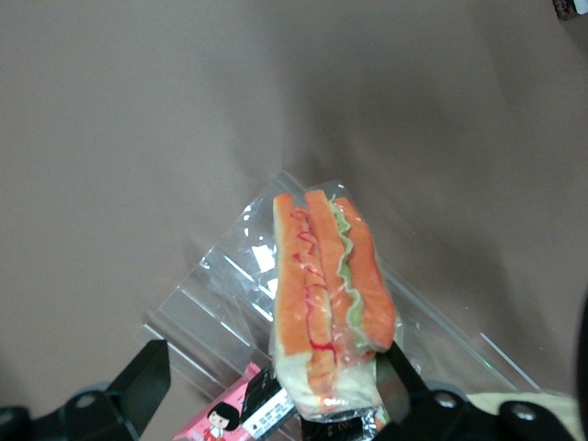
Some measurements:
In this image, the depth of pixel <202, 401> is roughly 421 mm.
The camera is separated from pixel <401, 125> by 361 mm.
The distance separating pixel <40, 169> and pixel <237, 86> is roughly 228 mm.
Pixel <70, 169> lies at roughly 372 mm from the camera.
